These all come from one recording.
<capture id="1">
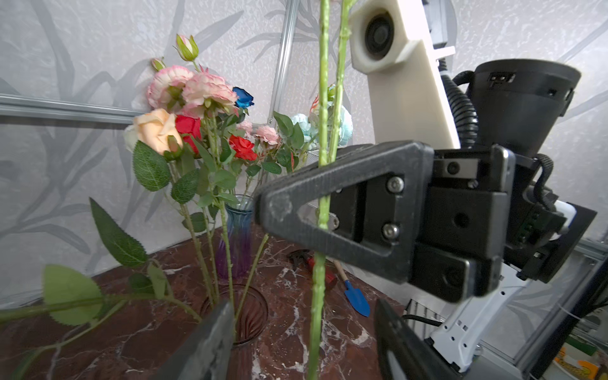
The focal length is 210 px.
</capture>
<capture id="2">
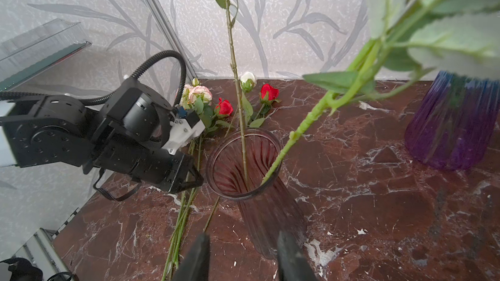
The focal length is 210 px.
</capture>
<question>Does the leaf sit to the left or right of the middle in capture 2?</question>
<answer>right</answer>
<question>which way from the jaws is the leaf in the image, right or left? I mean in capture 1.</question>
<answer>left</answer>
